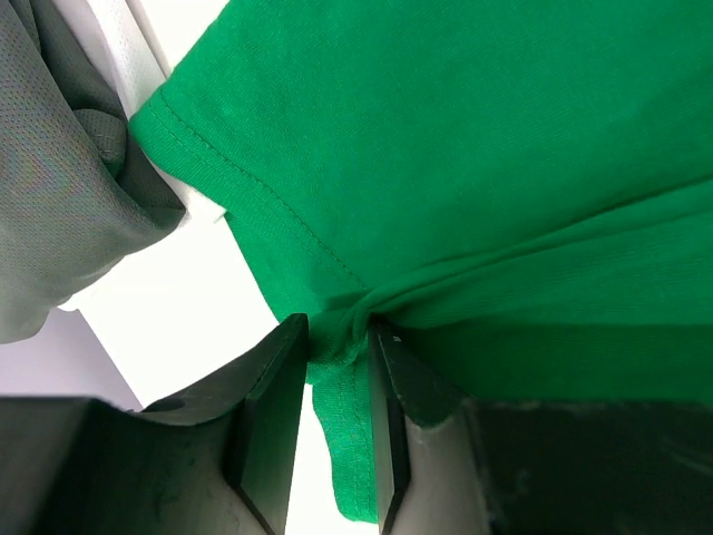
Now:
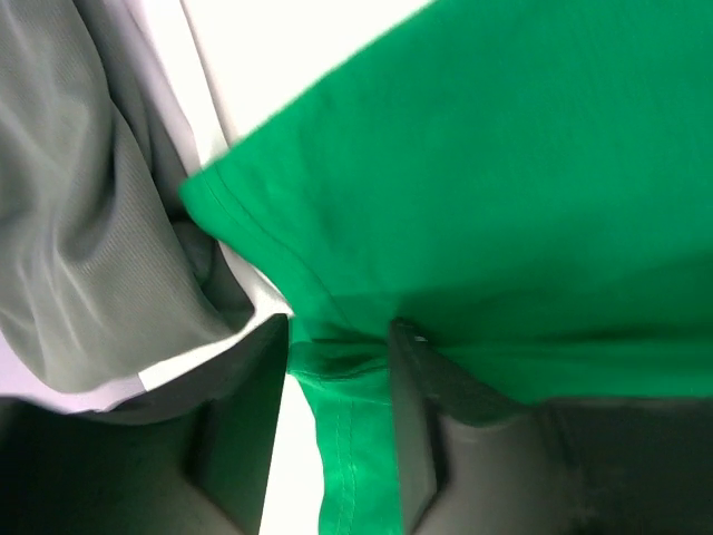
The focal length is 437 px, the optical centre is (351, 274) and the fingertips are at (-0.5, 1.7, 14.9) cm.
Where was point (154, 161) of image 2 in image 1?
[42, 38]
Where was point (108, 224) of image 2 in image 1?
out of view
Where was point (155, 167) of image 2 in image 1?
[44, 47]
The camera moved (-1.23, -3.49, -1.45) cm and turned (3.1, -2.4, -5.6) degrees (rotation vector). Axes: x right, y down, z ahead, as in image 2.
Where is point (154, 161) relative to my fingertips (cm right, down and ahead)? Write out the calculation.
Same point in image 1: (42, 38)
Lens distortion: small
Without the rotation = (42, 38) rotated by (-3.1, 2.4, 5.6) degrees = (99, 47)
Disparity in y = 47 − 161 = -114 px
Pixels from centre = 47 − 274 = -227 px
Depth = (focal length × move down − pixels from centre × move ahead) ÷ disparity = (437 × (-3.49) − (-227) × (-1.45)) ÷ (-114) = (-1525.13 − 329.15) ÷ (-114) = -1854.28 ÷ (-114) = 16.3 cm
Right of the camera = (x − centre x) × depth ÷ focal length = (154 − 351) × 16.3 ÷ 437 = -7.3 cm
Down from the camera = (y − centre y) × depth ÷ focal length = (161 − 274) × 16.3 ÷ 437 = -4.2 cm
From the fingertips = (right, down, depth) − fingertips = (-7.3, -4.2, 16.3) − (-0.5, 1.7, 14.9) = (-6.8, -5.9, 1.4) cm
Would the fingertips close on that exact spot? no
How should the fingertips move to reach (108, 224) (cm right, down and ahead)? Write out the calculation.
Same point in image 1: out of view, so can't triangulate
Depth ≈ 14.3 cm
Right of the camera ≈ -8.1 cm
Down from the camera ≈ -1.7 cm
From the fingertips = (right, down, depth) − fingertips = (-8.1, -1.7, 14.3) − (-0.5, 1.7, 14.9) = (-7.6, -3.4, -0.6) cm
Would the fingertips close on that exact spot? no
